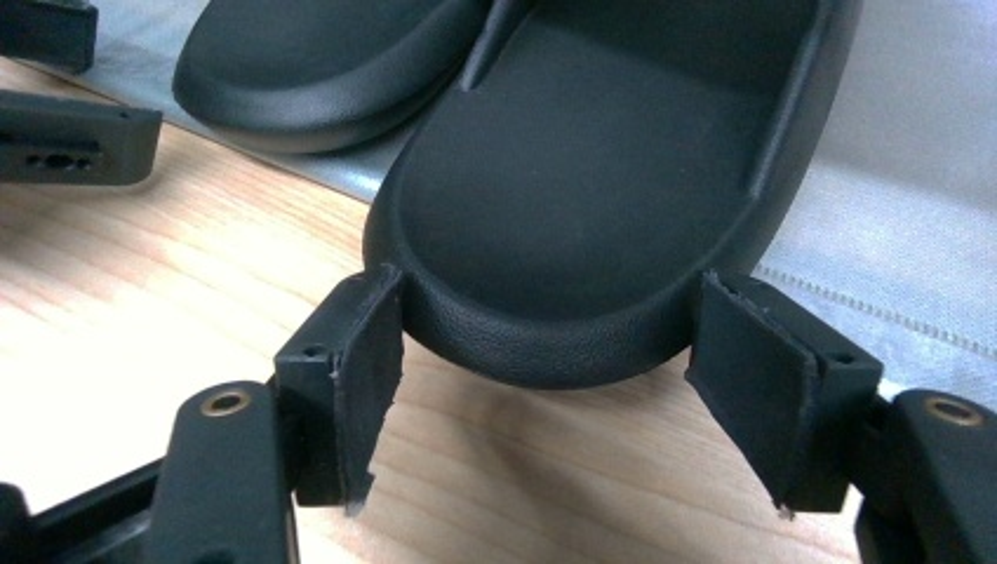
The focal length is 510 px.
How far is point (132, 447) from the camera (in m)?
0.124
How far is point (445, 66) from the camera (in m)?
0.152
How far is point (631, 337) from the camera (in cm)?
8.9
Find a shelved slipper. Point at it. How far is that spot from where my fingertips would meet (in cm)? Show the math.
Where the fingertips would meet: at (538, 311), depth: about 11.2 cm
Shelved slipper: at (306, 74), depth: about 14.4 cm
Forward = object depth - fingertip depth = 14.4 - 11.2 = 3.2 cm
Right of the fingertips: about -6.3 cm
Down from the fingertips: about -6.5 cm
Straight-line distance = sqrt(forward^2 + right^2 + down^2) = sqrt(3.2^2 + (-6.3)^2 + (-6.5)^2) = 9.6 cm
